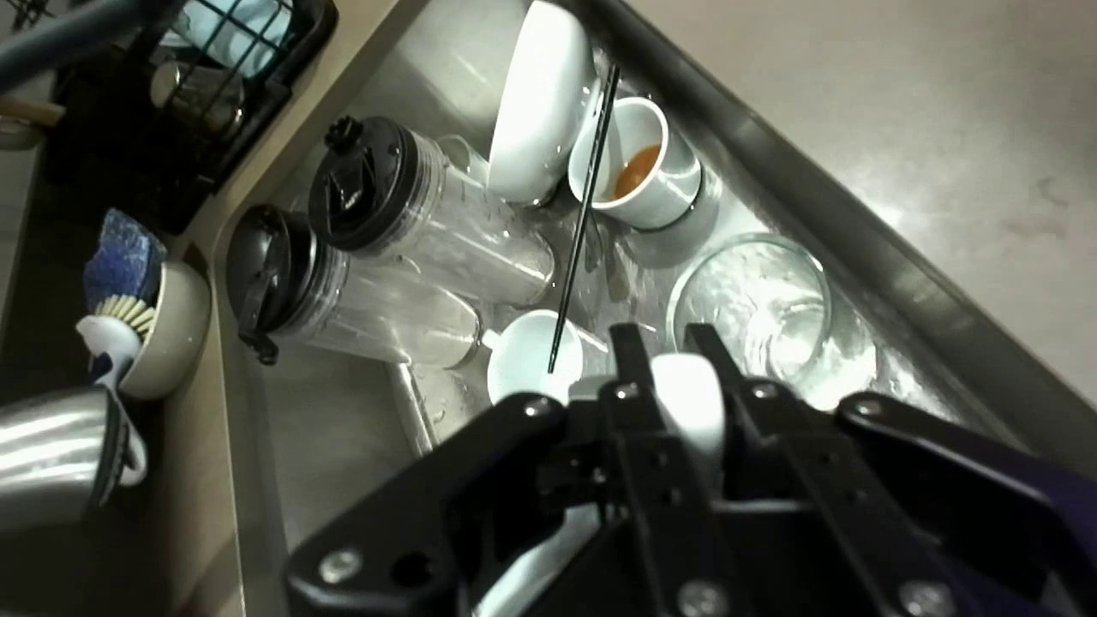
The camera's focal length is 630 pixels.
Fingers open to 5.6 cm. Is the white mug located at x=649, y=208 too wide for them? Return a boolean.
true
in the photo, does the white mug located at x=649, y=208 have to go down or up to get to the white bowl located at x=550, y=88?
up
